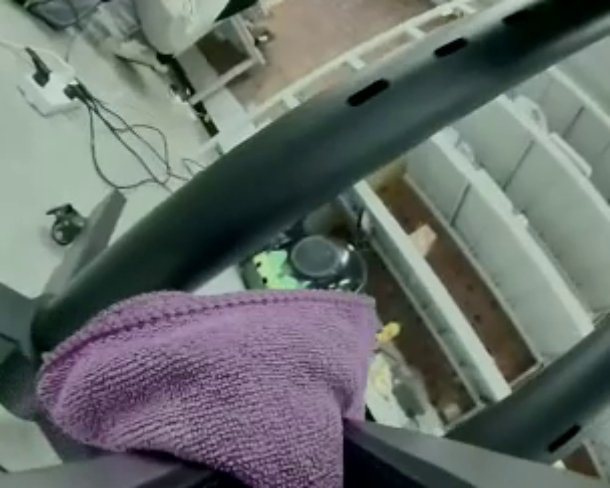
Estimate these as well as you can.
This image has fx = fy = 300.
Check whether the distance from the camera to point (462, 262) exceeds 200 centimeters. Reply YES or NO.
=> NO
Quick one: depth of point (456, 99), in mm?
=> 132 millimeters
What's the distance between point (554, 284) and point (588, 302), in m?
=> 0.778 meters
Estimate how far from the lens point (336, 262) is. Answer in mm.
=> 982 millimeters
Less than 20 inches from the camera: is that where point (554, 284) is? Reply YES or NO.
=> NO
